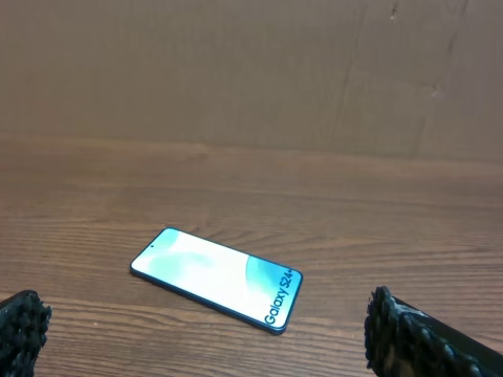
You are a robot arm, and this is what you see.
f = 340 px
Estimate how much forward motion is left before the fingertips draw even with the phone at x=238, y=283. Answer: 0.175 meters
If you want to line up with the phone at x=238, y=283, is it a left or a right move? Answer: Right
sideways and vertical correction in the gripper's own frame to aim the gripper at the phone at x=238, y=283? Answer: 0.026 meters right; 0.146 meters down
